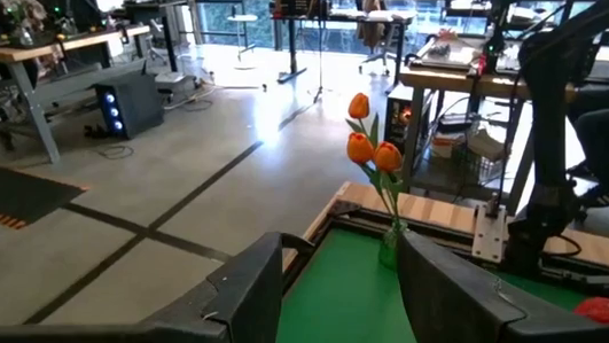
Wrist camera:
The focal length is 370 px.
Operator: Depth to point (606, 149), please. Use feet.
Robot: Approximately 7.0 feet.
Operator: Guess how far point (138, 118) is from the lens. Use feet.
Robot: 11.1 feet from the camera.
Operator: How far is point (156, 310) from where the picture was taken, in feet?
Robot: Maybe 5.4 feet.
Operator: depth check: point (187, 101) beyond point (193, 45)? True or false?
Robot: False
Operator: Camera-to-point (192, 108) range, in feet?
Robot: Looks like 13.1 feet.
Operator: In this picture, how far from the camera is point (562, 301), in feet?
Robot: I'd estimate 2.0 feet.
